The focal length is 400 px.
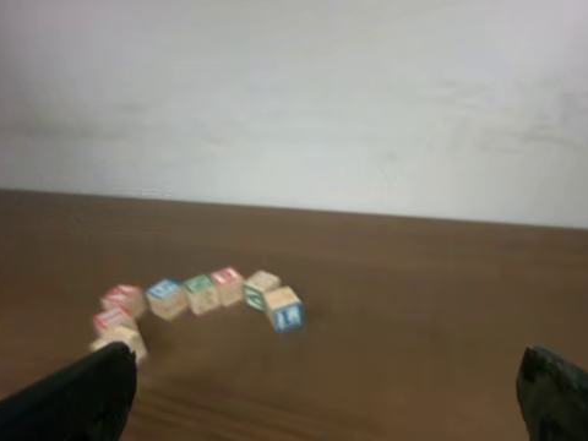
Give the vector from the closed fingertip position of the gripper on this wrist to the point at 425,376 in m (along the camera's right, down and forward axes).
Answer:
(0.112, 0.107, 0.257)

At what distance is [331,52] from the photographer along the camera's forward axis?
0.570 meters

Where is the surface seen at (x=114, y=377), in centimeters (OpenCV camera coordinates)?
(-3.9, 3.4, 8.9)

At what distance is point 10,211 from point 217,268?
51.5 cm

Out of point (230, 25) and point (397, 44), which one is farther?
point (230, 25)

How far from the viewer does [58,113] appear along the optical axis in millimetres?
784

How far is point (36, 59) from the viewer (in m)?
0.745

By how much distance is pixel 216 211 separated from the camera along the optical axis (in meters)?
0.724

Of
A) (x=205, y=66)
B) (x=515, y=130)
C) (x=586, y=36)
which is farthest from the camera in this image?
(x=205, y=66)

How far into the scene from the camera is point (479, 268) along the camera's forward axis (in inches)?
19.37

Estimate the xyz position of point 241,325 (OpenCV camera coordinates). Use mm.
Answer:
(-56, 114, 440)

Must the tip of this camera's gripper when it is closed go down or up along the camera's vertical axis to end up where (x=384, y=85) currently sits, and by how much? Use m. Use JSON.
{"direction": "up", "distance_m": 0.231}

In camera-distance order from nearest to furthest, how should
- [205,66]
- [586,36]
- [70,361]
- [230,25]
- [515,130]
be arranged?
1. [70,361]
2. [586,36]
3. [515,130]
4. [230,25]
5. [205,66]

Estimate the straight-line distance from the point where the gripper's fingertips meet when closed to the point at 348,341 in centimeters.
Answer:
32.5

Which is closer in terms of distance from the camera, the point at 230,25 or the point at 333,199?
the point at 230,25

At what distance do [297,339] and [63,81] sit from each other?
2.152 feet

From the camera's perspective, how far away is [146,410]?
35.1 centimetres

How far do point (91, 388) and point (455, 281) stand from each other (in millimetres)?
463

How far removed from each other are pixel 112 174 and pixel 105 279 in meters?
0.331

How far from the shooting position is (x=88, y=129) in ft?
2.553

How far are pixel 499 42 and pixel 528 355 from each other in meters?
0.528

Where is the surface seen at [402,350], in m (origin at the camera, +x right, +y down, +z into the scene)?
(0.107, 0.128, 0.384)

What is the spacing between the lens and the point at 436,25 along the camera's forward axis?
0.509 m

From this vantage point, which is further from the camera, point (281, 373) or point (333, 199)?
point (333, 199)

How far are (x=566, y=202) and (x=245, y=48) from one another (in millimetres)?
533

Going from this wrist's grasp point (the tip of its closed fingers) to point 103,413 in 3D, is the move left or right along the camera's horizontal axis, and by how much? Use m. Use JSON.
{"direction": "left", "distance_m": 0.047}

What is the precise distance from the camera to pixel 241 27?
0.596m
